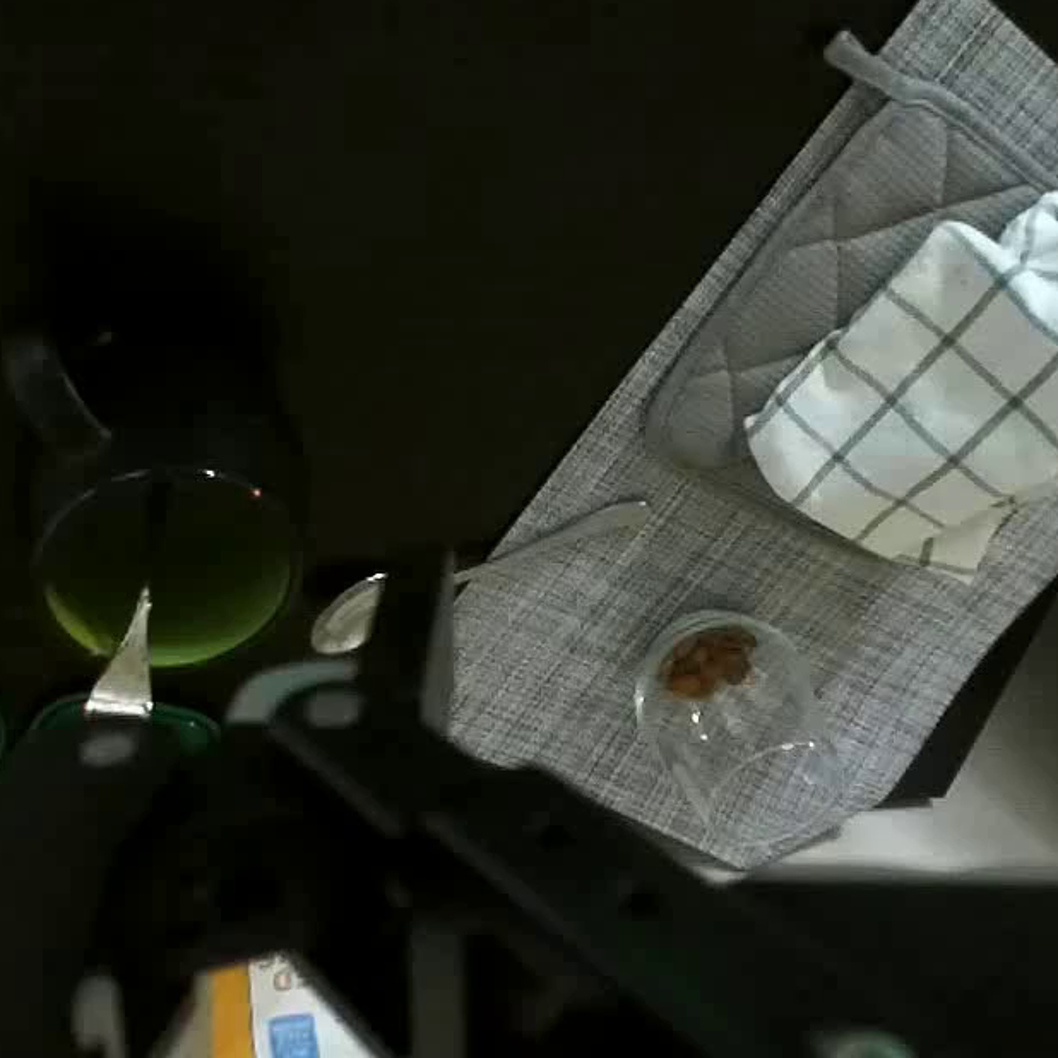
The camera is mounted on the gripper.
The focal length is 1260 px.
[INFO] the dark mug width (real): 9 cm
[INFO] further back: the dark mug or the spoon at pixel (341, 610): the spoon
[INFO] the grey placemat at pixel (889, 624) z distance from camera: 72 cm
